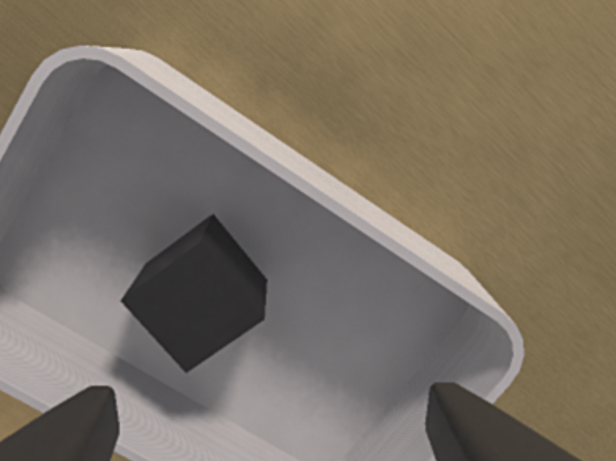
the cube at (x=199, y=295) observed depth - 9.1 inches
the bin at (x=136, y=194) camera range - 10.3 inches
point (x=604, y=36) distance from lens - 10.0 inches
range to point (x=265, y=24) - 9.6 inches
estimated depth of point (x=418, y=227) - 10.9 inches
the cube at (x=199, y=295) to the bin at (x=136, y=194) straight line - 2.6 inches
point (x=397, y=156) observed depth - 10.5 inches
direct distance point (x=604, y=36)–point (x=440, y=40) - 3.0 inches
